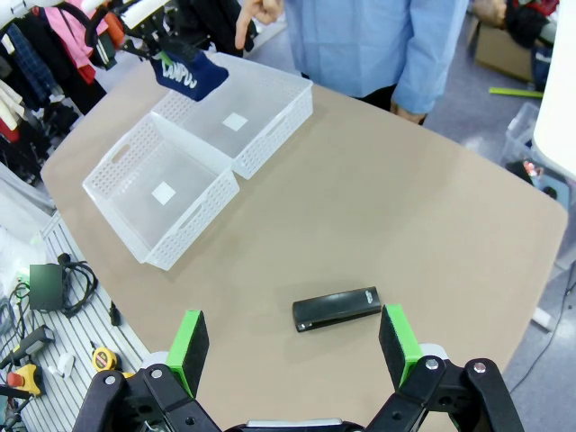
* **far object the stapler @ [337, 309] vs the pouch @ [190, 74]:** The pouch.
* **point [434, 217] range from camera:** 466mm.
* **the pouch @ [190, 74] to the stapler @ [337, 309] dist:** 415mm.
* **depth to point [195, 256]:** 533mm.
